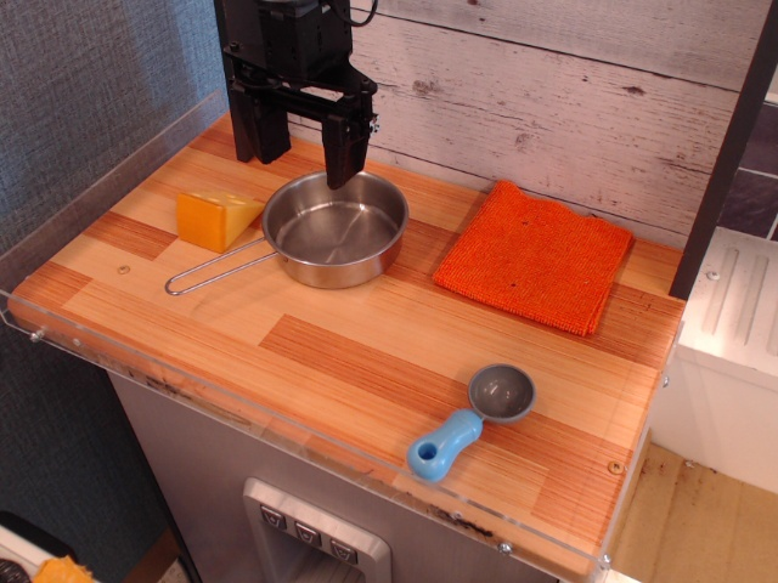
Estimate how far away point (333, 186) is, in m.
0.435
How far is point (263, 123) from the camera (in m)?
0.443
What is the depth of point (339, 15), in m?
0.402
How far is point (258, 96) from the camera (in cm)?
43.1
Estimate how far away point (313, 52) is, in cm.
39.4
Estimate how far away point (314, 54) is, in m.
0.395
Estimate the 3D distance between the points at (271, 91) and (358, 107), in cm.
5.8
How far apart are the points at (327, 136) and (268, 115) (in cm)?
5.9
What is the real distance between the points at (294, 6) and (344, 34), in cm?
5.0
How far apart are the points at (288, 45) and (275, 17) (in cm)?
1.5
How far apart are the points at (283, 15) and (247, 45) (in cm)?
6.0
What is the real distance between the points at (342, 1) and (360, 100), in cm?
5.5
